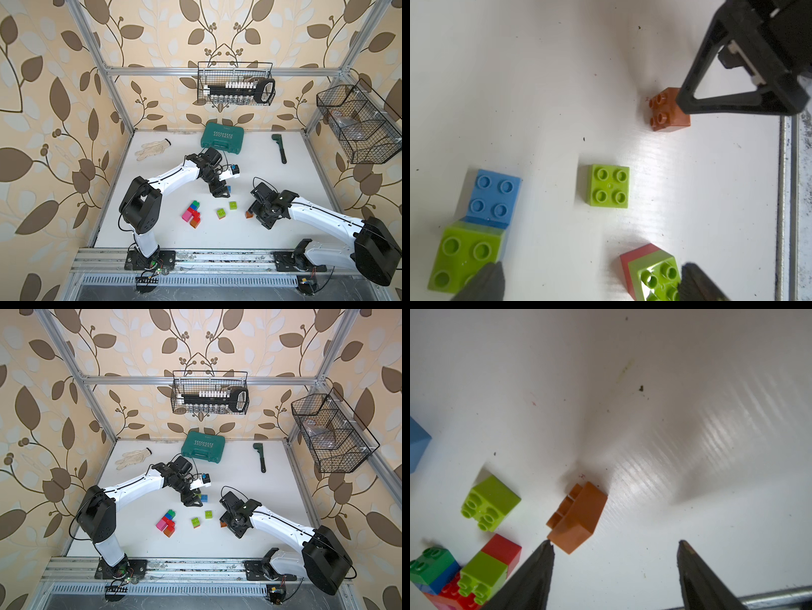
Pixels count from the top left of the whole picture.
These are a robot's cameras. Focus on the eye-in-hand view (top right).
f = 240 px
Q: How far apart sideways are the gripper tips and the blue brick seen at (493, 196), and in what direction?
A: left by 7.1 centimetres
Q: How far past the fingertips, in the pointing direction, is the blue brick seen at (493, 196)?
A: 7.8 centimetres
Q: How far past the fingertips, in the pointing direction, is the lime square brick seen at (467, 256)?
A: 3.0 centimetres
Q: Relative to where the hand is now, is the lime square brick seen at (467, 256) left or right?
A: left
